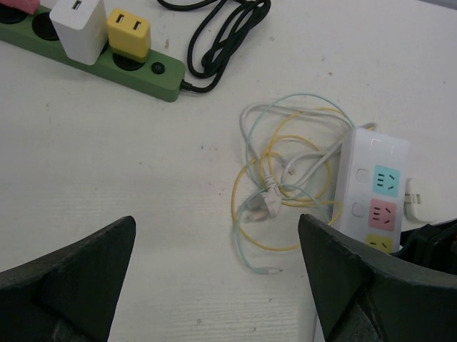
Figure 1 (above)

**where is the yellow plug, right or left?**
left

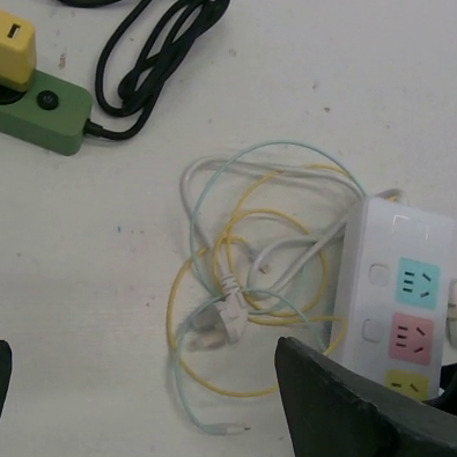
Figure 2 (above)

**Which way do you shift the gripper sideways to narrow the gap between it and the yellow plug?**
left

